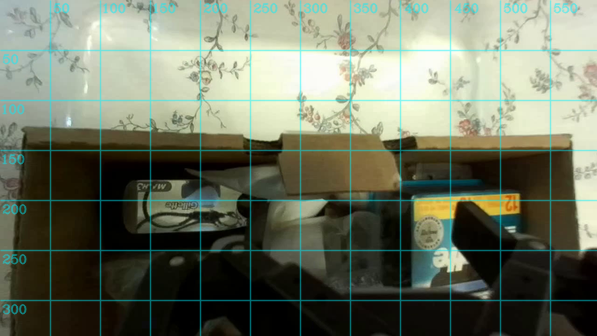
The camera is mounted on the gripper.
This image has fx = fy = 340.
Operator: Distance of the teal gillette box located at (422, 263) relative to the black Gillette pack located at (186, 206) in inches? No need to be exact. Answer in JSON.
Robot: {"value_in": 6}
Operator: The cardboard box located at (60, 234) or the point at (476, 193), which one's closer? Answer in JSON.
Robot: {"value": "cardboard box located at (60, 234)"}
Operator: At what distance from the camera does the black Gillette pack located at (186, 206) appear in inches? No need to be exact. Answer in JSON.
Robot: {"value_in": 9}
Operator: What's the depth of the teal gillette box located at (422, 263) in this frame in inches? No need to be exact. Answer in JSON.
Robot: {"value_in": 8}
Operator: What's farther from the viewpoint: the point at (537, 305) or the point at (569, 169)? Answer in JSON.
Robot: {"value": "point at (569, 169)"}
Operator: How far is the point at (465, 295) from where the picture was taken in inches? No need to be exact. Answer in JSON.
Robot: {"value_in": 4}
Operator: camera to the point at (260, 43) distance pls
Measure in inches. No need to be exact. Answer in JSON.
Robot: {"value_in": 11}
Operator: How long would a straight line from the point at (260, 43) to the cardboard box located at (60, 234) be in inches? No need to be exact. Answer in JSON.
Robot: {"value_in": 7}
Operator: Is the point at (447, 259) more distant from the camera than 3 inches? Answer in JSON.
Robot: {"value": true}
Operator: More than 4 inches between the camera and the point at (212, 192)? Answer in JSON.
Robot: {"value": true}
